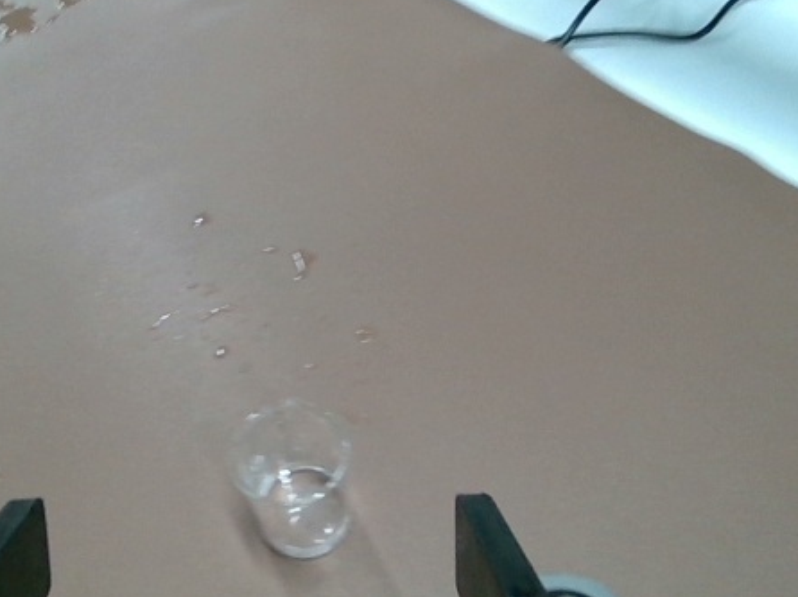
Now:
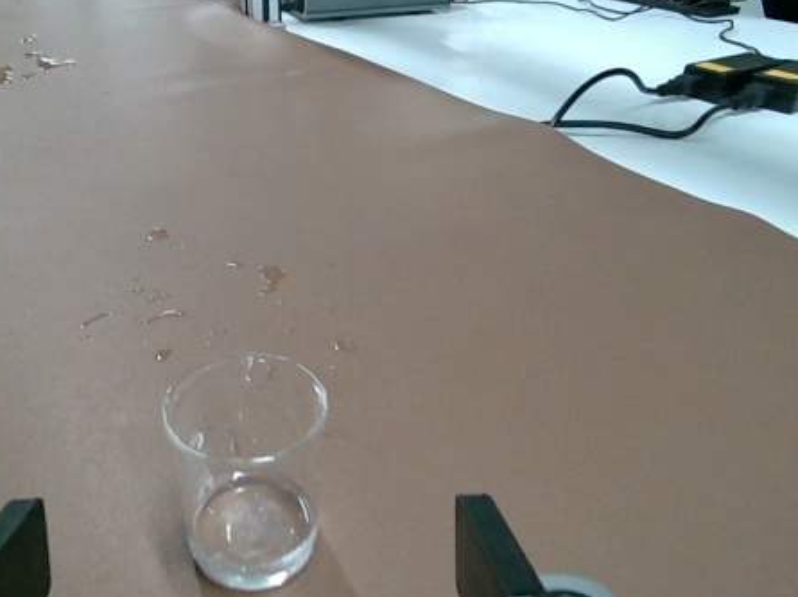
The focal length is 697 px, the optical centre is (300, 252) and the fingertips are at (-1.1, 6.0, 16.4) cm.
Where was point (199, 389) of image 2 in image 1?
[253, 385]
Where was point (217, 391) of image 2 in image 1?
[268, 385]
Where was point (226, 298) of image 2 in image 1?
[267, 288]
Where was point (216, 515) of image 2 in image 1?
[273, 509]
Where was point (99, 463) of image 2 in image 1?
[185, 459]
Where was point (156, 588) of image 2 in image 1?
[235, 563]
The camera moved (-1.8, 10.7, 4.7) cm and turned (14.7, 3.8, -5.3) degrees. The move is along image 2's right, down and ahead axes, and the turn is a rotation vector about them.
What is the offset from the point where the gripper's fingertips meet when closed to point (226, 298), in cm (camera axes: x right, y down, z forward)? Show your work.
In image 1: (267, 288)
Lens distortion: small
Corrected for the turn = (267, 288) rotated by (-14.7, -3.8, 5.3) degrees = (206, 469)
Shift in y = 469 - 298 = 171 px
Pixels from centre = 469 - 252 = 217 px
Depth = (focal length * move down - pixels from centre * move ahead) / shift = (697 * 10.7 - 217 * 4.7) / 171 = (7457.9 - 1019.9) / 171 = 6438 / 171 = 37.6 cm
Right of the camera = (x - centre x) * depth / focal length = (226 - 300) * 37.6 / 697 = -4.0 cm
Down from the camera = (y - centre y) * depth / focal length = (298 - 252) * 37.6 / 697 = 2.5 cm
From the fingertips = (right, down, depth) - fingertips = (-4.0, 2.5, 37.6) - (-1.1, 6.0, 16.4) = (-2.9, -3.5, 21.2) cm
Between the fingers? no
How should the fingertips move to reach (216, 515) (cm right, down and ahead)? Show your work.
In image 1: (273, 509)
Lens distortion: small
Corrected for the turn = (273, 509) rotated by (-14.7, -3.8, 5.3) degrees = (183, 735)
Shift in y = 735 - 515 = 220 px
Pixels from centre = 735 - 252 = 483 px
Depth = (focal length * move down - pixels from centre * move ahead) / shift = (697 * 10.7 - 483 * 4.7) / 220 = (7457.9 - 2270.1) / 220 = 5187.8 / 220 = 23.6 cm
Right of the camera = (x - centre x) * depth / focal length = (216 - 300) * 23.6 / 697 = -2.8 cm
Down from the camera = (y - centre y) * depth / focal length = (515 - 252) * 23.6 / 697 = 8.9 cm
From the fingertips = (right, down, depth) - fingertips = (-2.8, 8.9, 23.6) - (-1.1, 6.0, 16.4) = (-1.7, 2.9, 7.2) cm
Between the fingers? no
